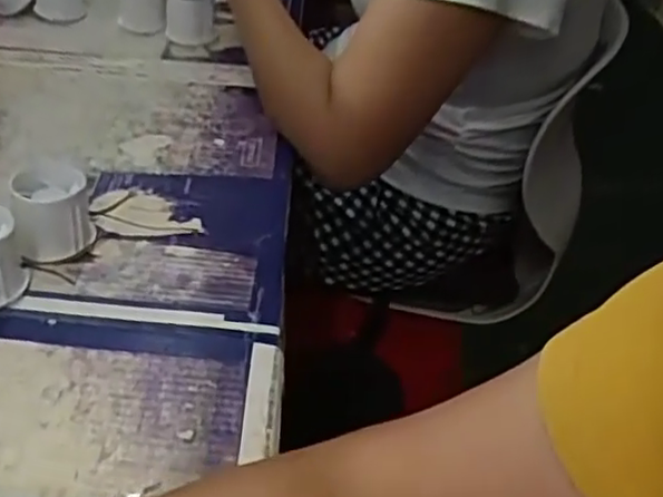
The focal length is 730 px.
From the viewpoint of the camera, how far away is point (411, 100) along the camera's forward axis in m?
0.624

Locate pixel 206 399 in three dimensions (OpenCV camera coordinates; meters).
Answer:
(-0.073, 0.088, 0.424)

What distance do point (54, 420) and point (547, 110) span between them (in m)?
0.550

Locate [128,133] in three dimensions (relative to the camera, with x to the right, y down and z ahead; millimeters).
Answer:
(-182, -104, 642)

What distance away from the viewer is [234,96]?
713mm

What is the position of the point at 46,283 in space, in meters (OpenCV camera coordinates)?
(-0.191, 0.024, 0.475)

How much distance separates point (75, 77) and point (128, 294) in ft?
1.059

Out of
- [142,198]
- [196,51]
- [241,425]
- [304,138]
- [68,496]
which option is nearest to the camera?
[68,496]

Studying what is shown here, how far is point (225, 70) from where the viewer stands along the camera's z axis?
0.754m

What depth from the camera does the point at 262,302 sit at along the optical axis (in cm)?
49.3

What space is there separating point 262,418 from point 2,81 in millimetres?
467

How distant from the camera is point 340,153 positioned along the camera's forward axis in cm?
64.4

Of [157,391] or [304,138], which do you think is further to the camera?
[304,138]

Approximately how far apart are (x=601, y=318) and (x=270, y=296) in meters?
0.257

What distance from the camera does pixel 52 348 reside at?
435mm

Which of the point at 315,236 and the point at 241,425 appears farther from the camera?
the point at 315,236

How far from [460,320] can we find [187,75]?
1.374ft

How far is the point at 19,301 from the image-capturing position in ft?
1.517

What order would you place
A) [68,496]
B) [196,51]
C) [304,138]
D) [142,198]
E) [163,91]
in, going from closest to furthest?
[68,496], [142,198], [304,138], [163,91], [196,51]

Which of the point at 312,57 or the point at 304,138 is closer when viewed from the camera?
the point at 312,57

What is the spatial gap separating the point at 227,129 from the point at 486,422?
42.7 centimetres

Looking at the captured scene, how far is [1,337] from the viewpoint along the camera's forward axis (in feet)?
1.436

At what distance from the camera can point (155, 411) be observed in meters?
0.413
